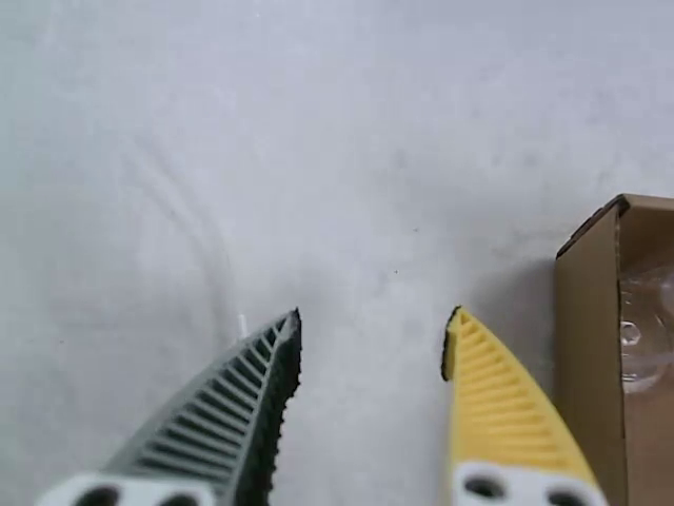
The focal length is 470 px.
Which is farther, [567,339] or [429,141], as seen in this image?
[429,141]

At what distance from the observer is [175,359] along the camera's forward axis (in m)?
0.187

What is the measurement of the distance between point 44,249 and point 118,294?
44 millimetres

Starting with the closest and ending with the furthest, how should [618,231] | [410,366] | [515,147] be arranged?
1. [618,231]
2. [410,366]
3. [515,147]

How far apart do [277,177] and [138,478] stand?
0.526 feet

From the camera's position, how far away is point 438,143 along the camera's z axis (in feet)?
0.738

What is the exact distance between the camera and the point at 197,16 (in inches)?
10.48

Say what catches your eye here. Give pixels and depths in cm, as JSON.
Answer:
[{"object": "brown cardboard box", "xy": [590, 349], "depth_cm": 15.5}, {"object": "smooth white table", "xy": [317, 127], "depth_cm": 23.1}]

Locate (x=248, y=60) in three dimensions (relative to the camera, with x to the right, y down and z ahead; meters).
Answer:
(-0.047, -0.101, 0.251)

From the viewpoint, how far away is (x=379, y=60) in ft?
0.805

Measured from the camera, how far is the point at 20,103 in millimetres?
246

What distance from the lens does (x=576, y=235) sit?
0.184 metres

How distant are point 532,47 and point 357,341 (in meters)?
0.178

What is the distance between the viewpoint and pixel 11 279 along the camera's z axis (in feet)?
0.670

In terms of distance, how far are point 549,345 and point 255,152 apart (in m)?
0.154

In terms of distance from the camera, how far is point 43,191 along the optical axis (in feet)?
0.730

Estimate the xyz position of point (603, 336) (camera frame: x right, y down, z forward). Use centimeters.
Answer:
(8.1, 2.6, 14.6)

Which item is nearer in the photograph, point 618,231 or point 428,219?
point 618,231
